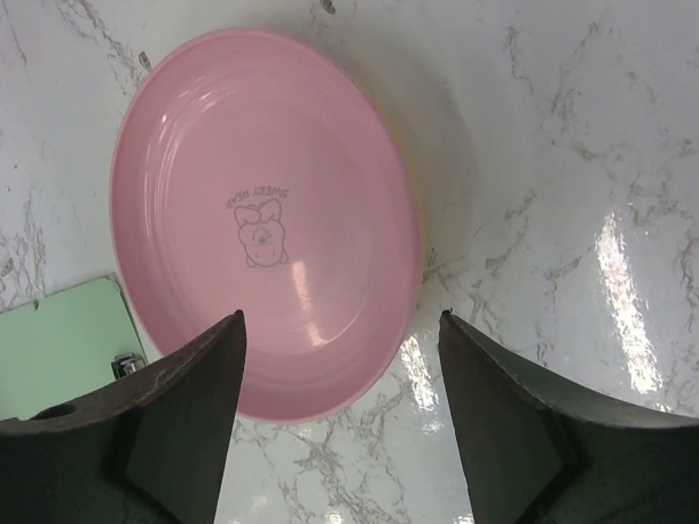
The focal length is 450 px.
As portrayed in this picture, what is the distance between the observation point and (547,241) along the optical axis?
0.659 feet

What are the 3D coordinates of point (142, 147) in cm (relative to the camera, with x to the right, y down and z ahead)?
(-12.0, -6.7, 25.8)

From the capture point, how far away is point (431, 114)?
21.1cm

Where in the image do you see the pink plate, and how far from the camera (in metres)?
(264, 216), 0.253 metres

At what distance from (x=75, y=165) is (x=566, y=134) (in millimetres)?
320

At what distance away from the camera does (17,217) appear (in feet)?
1.19

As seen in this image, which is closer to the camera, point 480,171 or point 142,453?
point 142,453

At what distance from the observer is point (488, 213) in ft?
0.69

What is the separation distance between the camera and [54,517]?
5.7cm

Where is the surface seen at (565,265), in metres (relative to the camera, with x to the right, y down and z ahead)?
(0.096, 0.002, 0.199)

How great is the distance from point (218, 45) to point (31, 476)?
0.21 metres

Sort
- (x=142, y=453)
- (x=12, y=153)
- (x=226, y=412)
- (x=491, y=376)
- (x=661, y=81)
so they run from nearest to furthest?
(x=142, y=453)
(x=491, y=376)
(x=226, y=412)
(x=661, y=81)
(x=12, y=153)

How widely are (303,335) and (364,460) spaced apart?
0.09 meters

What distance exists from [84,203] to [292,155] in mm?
187

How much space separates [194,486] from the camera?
98 mm

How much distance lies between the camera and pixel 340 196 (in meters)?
0.23

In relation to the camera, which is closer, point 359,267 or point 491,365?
point 491,365

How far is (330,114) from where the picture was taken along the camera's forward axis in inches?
8.59
